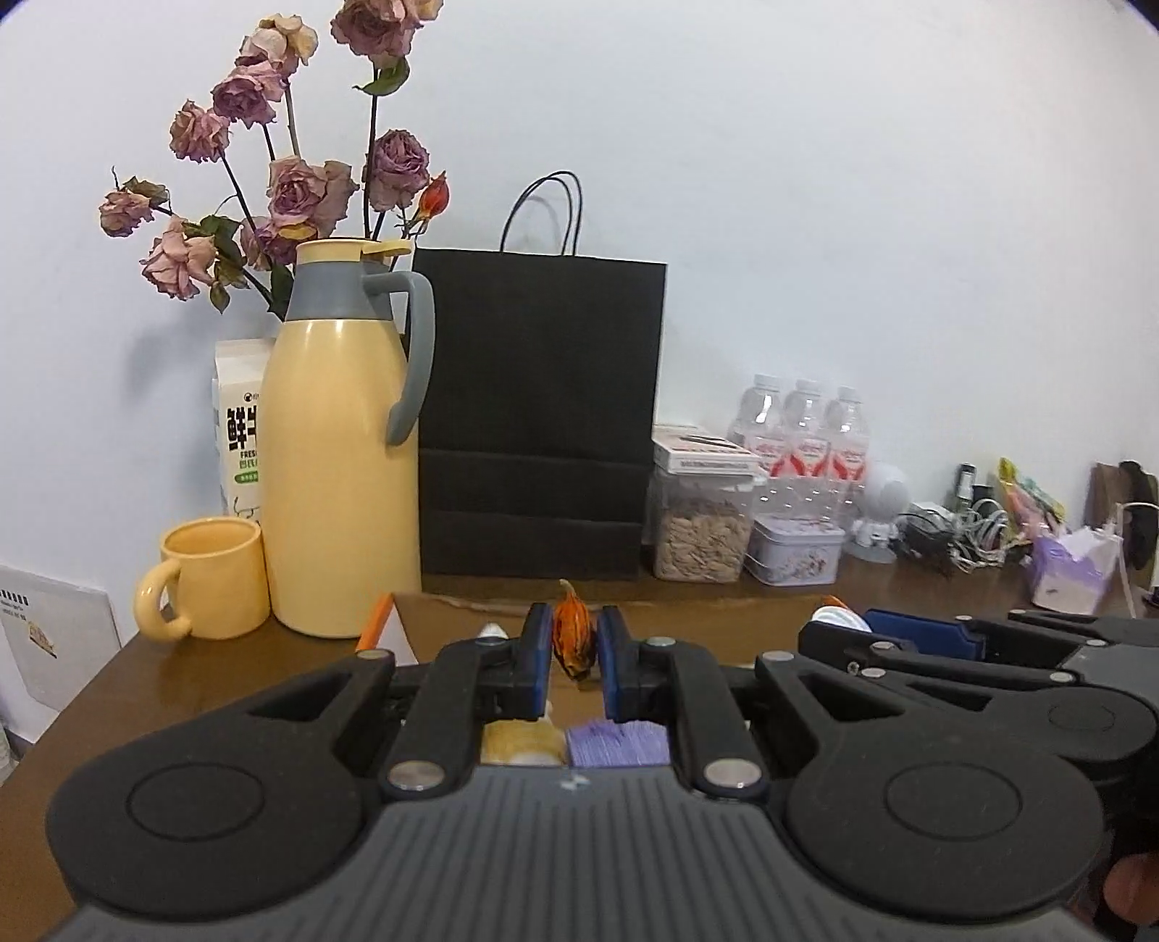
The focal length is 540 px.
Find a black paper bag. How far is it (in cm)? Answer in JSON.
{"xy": [541, 397], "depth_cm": 51.9}
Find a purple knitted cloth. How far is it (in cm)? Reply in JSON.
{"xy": [601, 743], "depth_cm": 20.2}
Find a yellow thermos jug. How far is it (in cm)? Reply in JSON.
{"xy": [344, 397], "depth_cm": 36.1}
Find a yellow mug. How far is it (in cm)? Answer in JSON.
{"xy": [211, 570], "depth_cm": 34.6}
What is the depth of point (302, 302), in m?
0.356
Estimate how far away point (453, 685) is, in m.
0.082
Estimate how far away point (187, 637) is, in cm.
35.2
